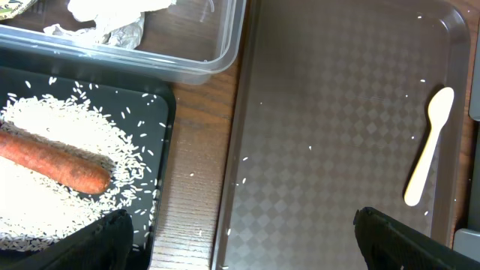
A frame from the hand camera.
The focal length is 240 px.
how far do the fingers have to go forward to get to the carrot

0.105 m.

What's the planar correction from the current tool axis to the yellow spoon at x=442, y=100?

Right: 0.264 m and down: 0.026 m.

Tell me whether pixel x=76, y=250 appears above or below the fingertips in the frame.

Below.

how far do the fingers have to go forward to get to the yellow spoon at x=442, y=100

0.234 m.

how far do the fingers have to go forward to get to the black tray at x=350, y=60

0.239 m.

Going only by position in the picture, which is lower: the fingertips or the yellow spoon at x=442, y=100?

The fingertips.

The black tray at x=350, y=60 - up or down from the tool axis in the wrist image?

Up.

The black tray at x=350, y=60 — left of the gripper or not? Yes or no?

No.

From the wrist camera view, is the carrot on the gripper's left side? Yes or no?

Yes.

